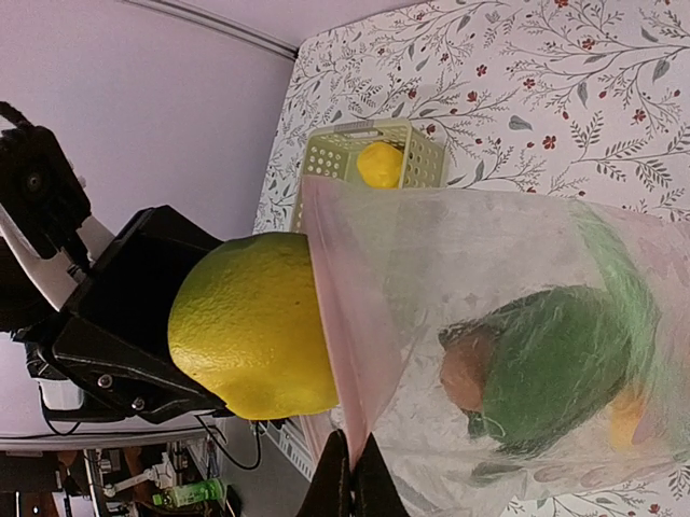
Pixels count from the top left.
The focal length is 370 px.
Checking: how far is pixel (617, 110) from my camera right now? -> about 11.3 inches
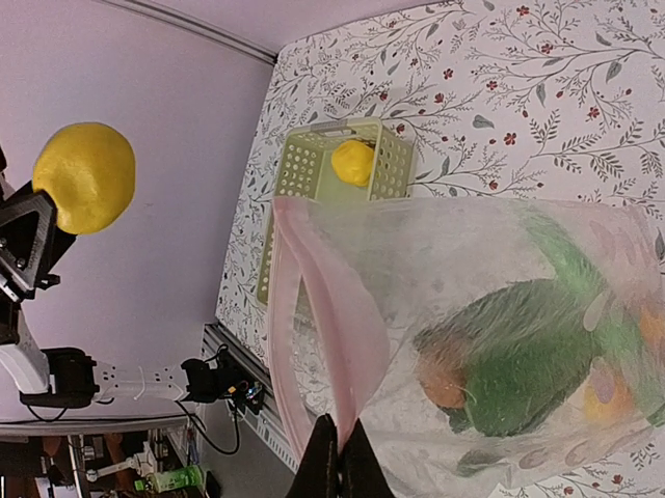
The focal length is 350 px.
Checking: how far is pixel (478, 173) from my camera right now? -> about 15.7 inches
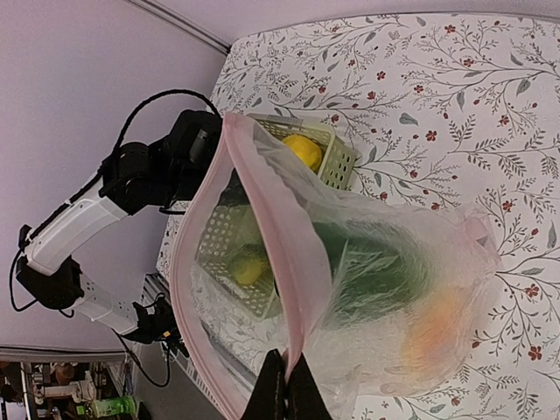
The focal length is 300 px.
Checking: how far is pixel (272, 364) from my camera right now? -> about 3.2 inches
